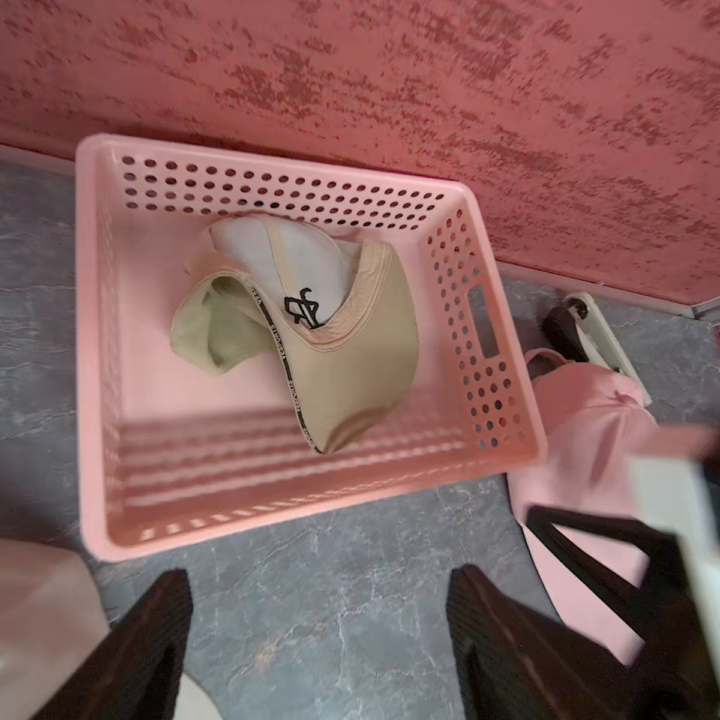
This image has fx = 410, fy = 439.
1. The pink basket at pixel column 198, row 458 is on the left or the right of the end effector?
A) right
B) left
B) left
2. In the direction the fingers point, how far is the pink basket ahead of the jaws?
A) 10.9 inches
B) 16.5 inches
C) 7.2 inches
D) 24.8 inches
C) 7.2 inches
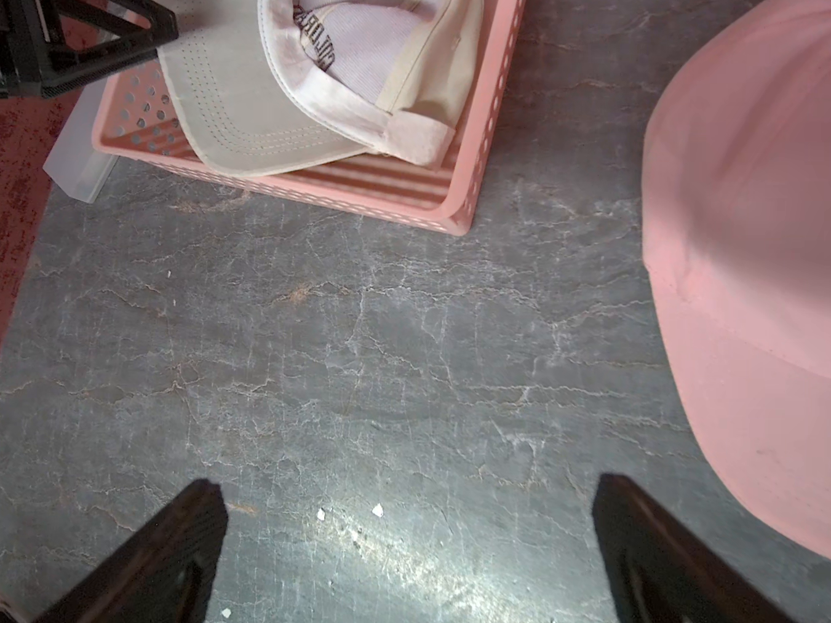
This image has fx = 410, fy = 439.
3. The pink baseball cap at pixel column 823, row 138 is on the left or the right of the end effector?
A) right
B) left
A) right
4. In the direction the fingers point, how far is the pink baseball cap ahead of the jaws?
A) 4.1 inches
B) 8.1 inches
A) 4.1 inches
